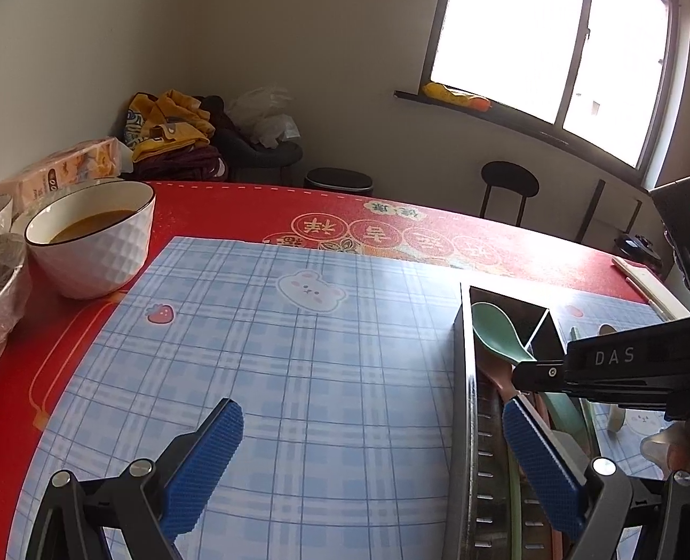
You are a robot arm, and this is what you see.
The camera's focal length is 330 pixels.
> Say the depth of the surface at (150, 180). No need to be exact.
58 cm
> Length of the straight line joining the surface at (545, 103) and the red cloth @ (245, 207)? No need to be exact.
142 cm
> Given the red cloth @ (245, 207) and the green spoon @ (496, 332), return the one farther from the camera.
The red cloth
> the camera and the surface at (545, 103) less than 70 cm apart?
No
